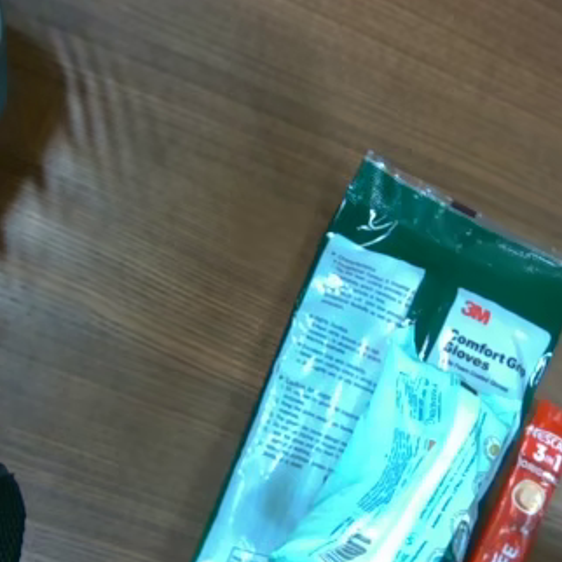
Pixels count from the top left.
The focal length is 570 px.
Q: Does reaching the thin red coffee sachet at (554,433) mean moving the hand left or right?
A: I'd say right.
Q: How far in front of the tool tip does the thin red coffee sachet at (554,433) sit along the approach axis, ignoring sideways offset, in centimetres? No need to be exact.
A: 17 centimetres along the approach axis.
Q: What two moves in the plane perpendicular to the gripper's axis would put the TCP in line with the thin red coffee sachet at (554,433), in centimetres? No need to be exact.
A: Shift 12 centimetres right and 13 centimetres down.
